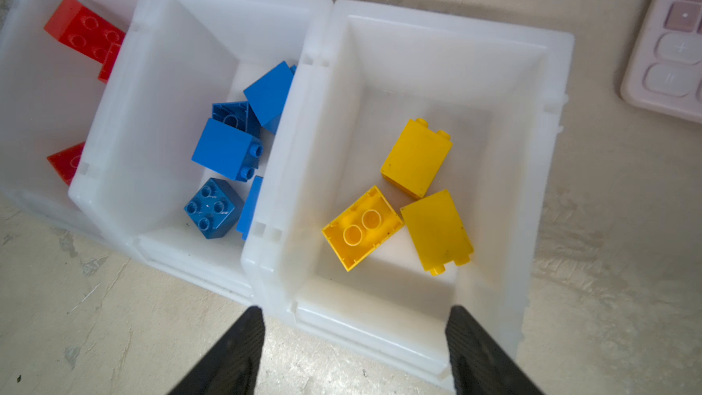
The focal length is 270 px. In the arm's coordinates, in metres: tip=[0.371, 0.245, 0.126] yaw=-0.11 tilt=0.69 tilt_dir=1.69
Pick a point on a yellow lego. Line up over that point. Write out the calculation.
Yellow lego: at (366, 224)
Going straight down, the gripper lands at: (379, 276)
Error right in the picture ~ -0.007 m
Error up in the picture ~ 0.034 m
Picture right, in the arm's axes = (cos(yaw), sin(yaw)) = (cos(-0.11), sin(-0.11)) = (0.994, -0.110)
Picture up, in the arm's axes = (-sin(yaw), cos(yaw)) = (0.110, 0.994)
Move = error right * picture right + error up * picture up = -0.007 * (0.994, -0.110) + 0.034 * (0.110, 0.994) = (-0.003, 0.035) m
New position = tip + move = (0.371, 0.245) + (-0.003, 0.035) = (0.368, 0.280) m
Distance to move = sqrt((-0.003)**2 + 0.035**2) = 0.035 m
Lined up before the move (within 0.02 m)? 0.035 >= 0.02, so no
